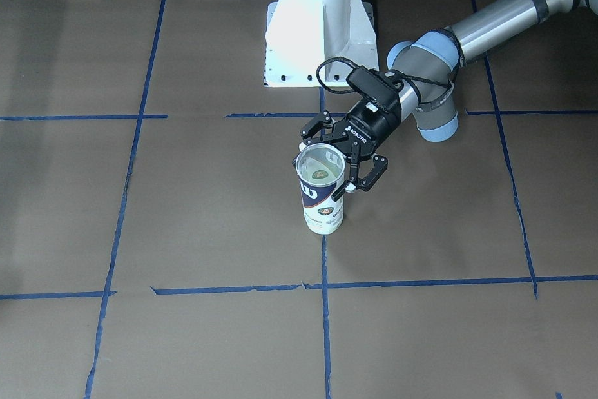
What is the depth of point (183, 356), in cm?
77.5
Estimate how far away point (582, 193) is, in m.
0.939
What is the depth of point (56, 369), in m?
0.754
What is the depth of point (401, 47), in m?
0.897
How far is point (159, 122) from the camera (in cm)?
96.5
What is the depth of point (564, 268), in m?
0.873
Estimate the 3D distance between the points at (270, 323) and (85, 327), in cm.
32.3
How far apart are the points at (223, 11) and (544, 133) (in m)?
0.836
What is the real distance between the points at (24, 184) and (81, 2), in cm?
51.8
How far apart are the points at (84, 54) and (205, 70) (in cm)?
28.5
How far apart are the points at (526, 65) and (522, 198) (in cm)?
37.1
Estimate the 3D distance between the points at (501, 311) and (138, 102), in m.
0.880
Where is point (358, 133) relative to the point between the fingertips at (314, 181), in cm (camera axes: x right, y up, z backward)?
7.1, 7.8, -0.5
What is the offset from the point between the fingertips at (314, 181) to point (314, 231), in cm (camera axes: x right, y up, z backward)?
-1.5, -7.9, -16.1
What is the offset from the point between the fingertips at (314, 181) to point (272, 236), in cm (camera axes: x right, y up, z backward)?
-9.6, -8.9, -16.0
